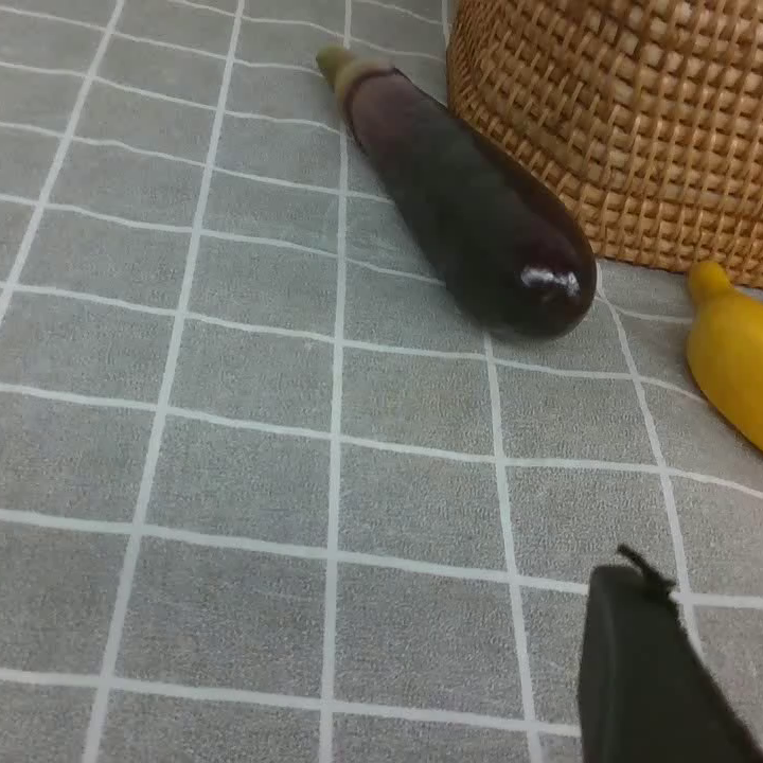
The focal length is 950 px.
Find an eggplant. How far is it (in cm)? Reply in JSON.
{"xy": [495, 231], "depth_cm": 29.3}
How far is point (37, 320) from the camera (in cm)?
27.5
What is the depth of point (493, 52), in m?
0.360
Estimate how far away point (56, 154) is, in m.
0.335
